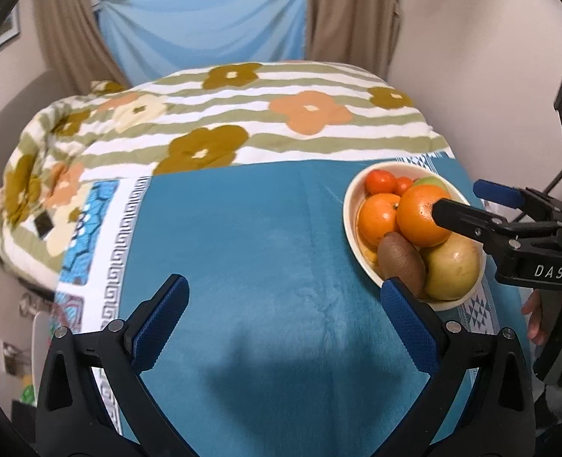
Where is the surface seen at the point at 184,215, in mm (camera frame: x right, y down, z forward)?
(-120, -15, 271)

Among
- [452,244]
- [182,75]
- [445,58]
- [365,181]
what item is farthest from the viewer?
[182,75]

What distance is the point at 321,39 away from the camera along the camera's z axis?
3.128 ft

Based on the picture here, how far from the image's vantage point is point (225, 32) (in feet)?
3.141

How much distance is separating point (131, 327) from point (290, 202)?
0.774 feet

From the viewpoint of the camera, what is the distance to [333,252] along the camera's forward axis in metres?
0.245

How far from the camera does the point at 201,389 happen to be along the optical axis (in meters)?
0.169

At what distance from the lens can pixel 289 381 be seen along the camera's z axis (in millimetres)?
176

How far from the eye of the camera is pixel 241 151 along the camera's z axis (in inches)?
23.11

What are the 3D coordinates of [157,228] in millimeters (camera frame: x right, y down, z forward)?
(-154, 2, 260)

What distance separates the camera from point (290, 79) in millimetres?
826

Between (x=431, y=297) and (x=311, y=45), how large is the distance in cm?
140.6

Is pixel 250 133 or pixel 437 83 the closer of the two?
pixel 250 133

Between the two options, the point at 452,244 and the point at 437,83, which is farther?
the point at 437,83

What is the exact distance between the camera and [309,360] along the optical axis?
186 millimetres

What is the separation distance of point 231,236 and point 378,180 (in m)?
0.178

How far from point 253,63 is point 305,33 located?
0.439m

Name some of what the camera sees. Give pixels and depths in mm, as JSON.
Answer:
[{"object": "teal cloth", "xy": [250, 252], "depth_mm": 246}, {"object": "orange", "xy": [418, 216], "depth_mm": 171}, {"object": "bowl", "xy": [353, 207], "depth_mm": 249}]
